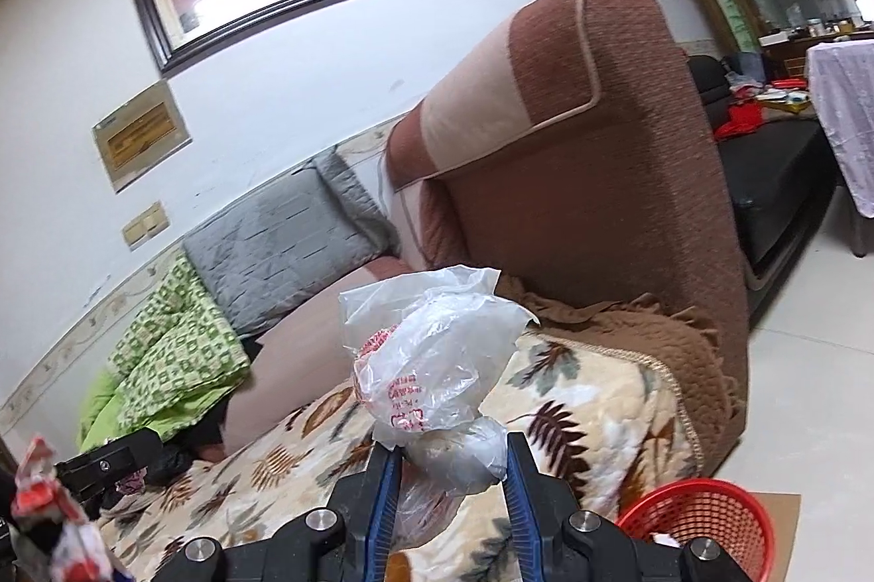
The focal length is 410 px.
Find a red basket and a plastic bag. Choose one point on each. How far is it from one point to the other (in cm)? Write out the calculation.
Red basket: at (685, 511), depth ≈ 42.6 cm
Plastic bag: at (430, 337), depth ≈ 10.7 cm
Offset across the image ≈ 38.4 cm
Depth offset = 42.6 - 10.7 = 31.9 cm
Distance = √(offset across the image² + depth offset²) = √(38.4² + 31.9²) = 49.9 cm
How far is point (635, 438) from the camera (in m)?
0.45
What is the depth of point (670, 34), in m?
0.42
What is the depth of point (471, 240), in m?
1.10
